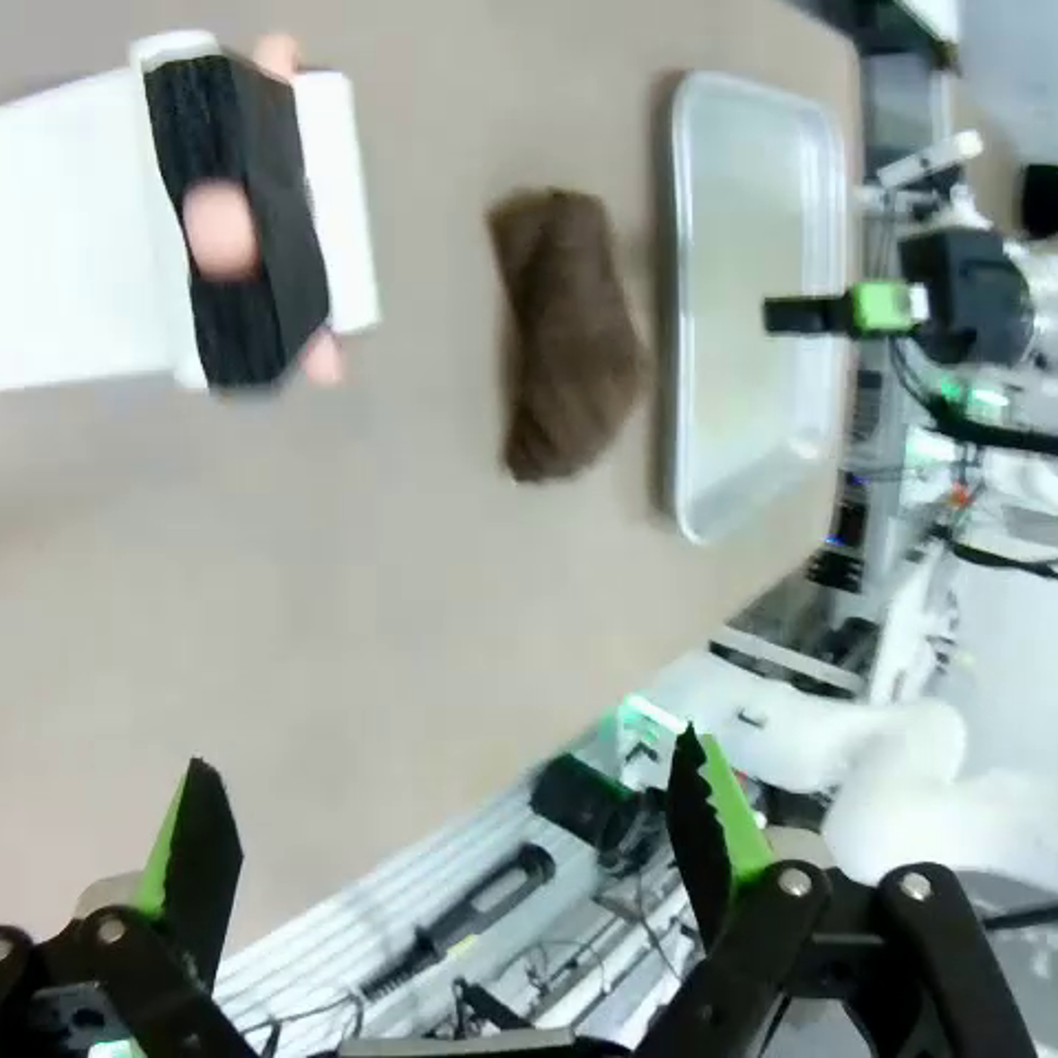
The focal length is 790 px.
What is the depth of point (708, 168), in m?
0.52
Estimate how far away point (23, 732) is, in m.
0.31
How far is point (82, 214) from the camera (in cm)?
22.5
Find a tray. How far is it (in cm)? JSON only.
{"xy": [757, 153], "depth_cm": 56.3}
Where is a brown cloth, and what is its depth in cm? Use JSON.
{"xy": [576, 358], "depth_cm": 42.3}
